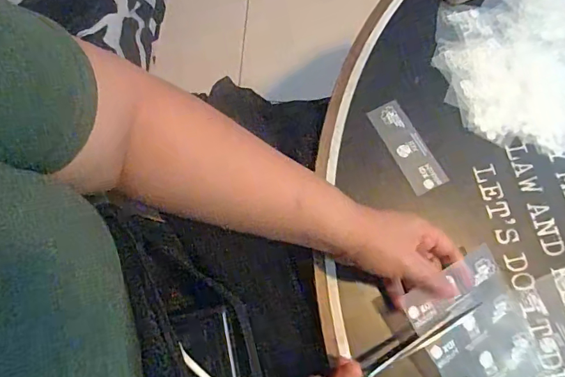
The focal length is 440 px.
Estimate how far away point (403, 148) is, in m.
0.459
